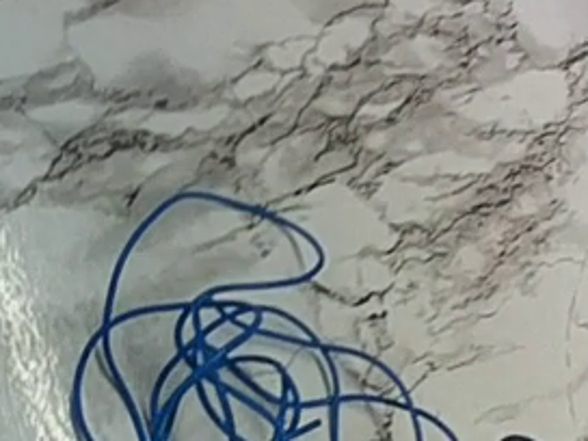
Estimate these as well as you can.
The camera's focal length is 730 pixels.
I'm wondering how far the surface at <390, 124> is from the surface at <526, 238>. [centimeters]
6.7 centimeters
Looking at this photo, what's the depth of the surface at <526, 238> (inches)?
10.5 inches
